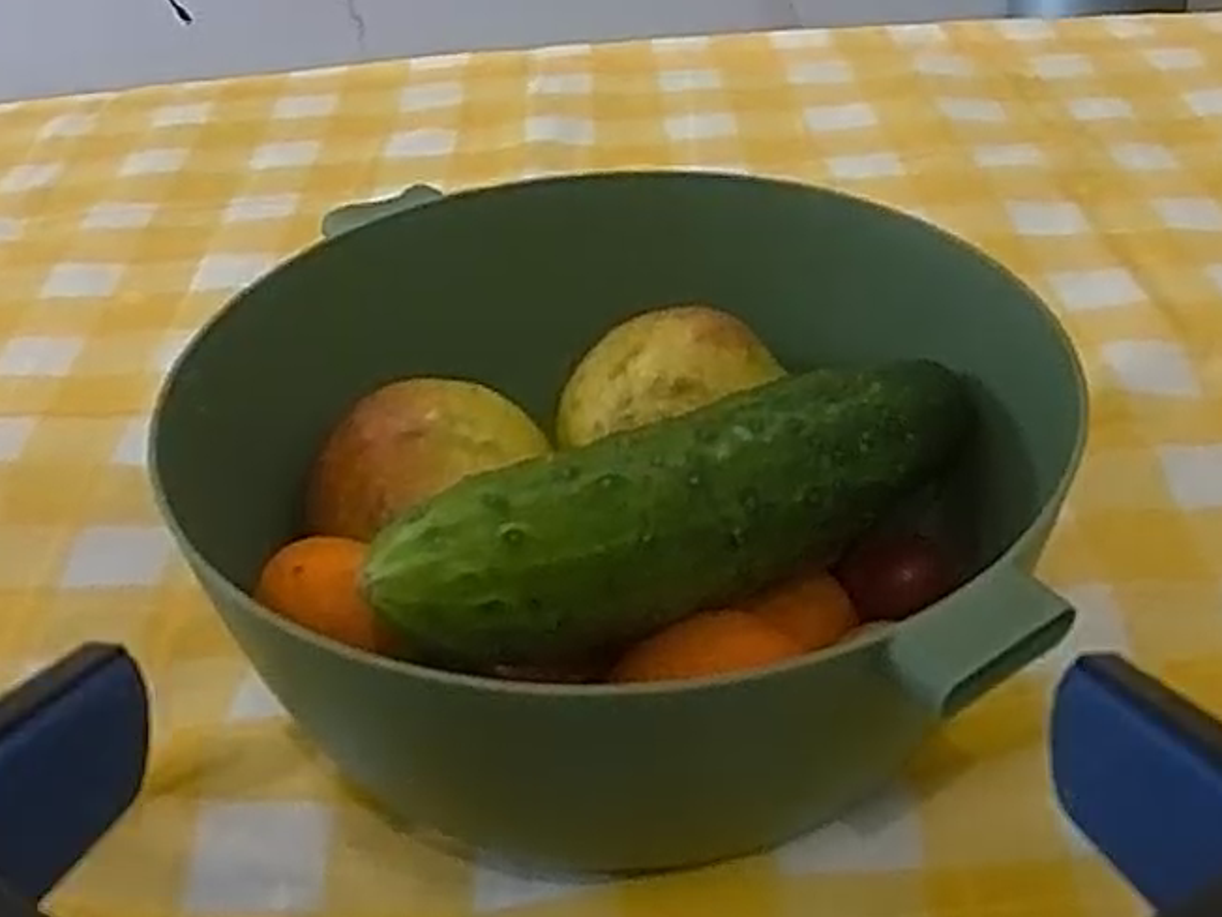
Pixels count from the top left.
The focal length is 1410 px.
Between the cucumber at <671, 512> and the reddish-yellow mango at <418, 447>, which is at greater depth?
the reddish-yellow mango
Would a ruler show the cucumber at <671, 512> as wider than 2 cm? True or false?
true
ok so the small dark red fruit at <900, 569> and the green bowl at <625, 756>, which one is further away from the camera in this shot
the small dark red fruit
